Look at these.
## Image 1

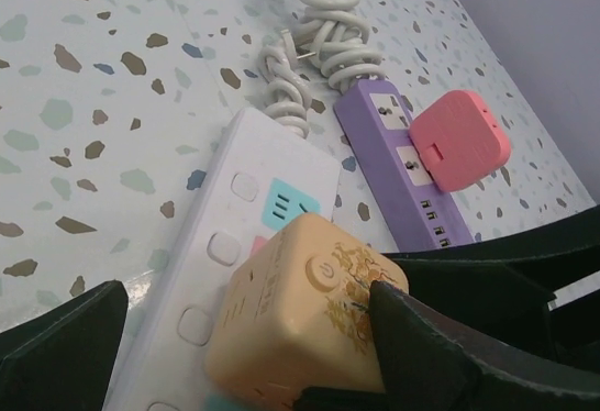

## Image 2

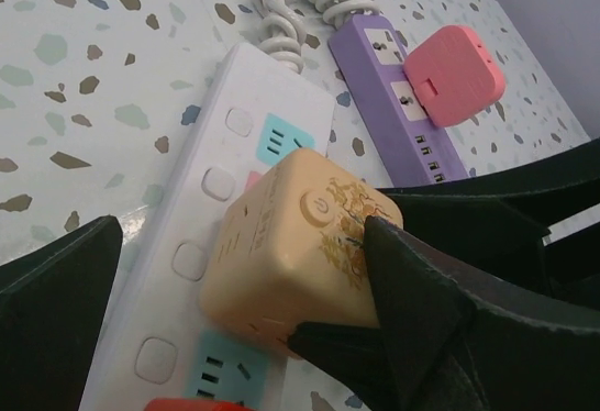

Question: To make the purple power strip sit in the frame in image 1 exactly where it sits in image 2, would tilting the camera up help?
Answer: No.

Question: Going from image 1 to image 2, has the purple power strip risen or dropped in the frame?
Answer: Risen.

